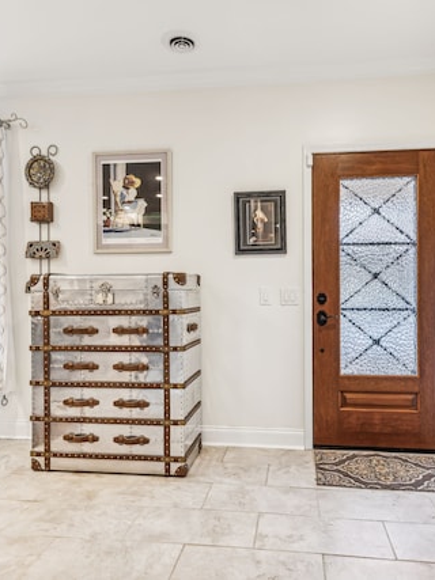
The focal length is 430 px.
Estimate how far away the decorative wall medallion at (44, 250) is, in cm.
320.7
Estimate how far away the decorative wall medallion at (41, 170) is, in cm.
321.1
